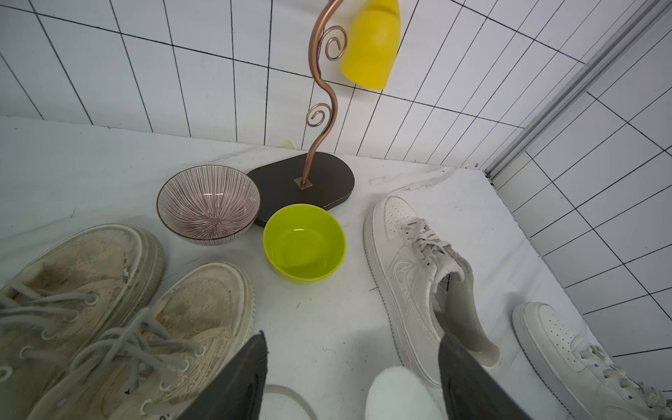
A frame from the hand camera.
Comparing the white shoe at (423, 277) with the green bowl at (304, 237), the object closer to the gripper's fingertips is the white shoe.
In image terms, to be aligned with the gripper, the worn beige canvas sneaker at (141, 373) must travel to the right.
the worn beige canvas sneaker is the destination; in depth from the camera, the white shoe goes closer
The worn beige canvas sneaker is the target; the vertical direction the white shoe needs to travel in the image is down.
